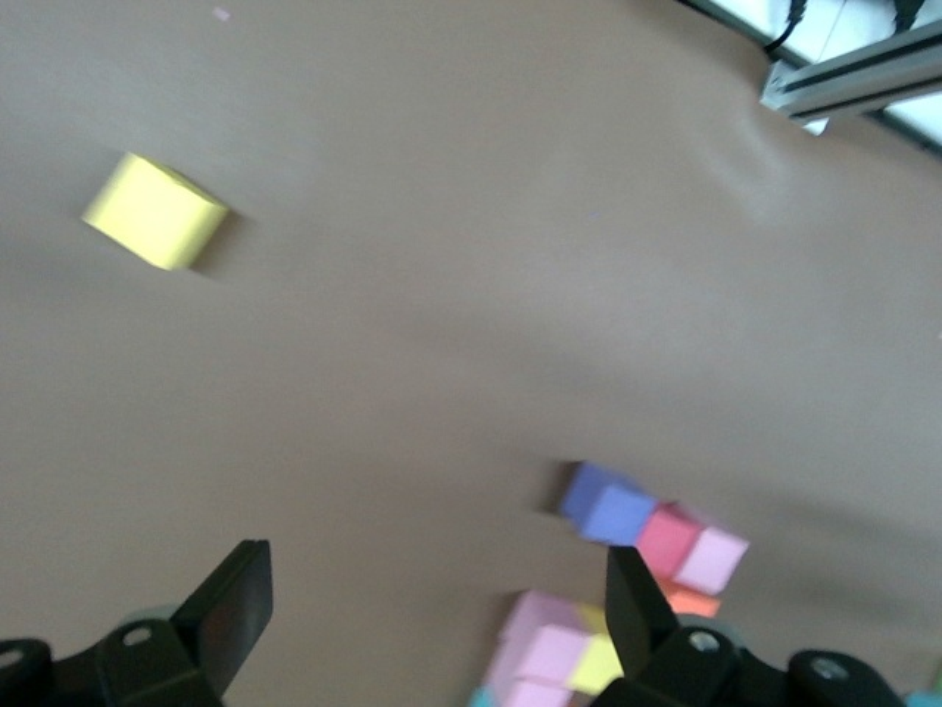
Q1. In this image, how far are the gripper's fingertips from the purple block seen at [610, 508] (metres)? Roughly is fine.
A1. 0.43 metres

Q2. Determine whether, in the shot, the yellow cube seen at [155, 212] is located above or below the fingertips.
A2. above

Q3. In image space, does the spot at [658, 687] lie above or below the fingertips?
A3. below

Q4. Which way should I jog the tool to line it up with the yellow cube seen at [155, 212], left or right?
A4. left

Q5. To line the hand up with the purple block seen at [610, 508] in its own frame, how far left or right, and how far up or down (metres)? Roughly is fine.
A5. right 0.14 metres, then down 0.12 metres

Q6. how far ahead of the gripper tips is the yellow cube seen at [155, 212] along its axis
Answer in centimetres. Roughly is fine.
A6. 28 centimetres

